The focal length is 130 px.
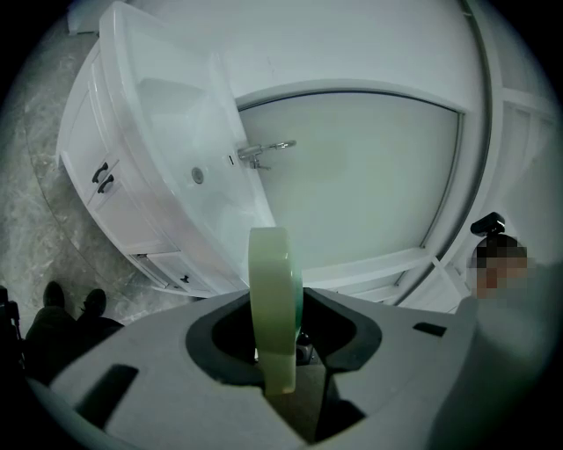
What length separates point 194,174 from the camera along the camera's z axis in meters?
0.456

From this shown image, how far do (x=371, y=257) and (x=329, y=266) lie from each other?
0.500 meters

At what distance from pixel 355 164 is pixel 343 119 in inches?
11.50

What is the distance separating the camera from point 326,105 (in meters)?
0.557

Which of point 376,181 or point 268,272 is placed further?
point 376,181

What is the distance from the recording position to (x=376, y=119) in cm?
56.3

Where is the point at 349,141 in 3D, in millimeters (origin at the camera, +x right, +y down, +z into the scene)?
(401, -501, 664)

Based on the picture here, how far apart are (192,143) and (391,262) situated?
192.7 centimetres

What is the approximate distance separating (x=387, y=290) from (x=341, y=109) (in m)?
2.465

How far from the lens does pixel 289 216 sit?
101.0cm

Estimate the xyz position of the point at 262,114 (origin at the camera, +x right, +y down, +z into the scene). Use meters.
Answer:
(-0.107, -0.602, 0.597)

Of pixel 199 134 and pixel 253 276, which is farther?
pixel 199 134

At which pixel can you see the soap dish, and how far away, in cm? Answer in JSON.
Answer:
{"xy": [274, 299], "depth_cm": 7.0}

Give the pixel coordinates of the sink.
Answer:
[166,131]

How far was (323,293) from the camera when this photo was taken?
0.301 feet

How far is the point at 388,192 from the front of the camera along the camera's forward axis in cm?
84.4

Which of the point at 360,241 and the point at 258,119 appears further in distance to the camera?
the point at 360,241

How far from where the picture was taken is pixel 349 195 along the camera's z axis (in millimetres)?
885

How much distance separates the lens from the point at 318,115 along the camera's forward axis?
0.593m
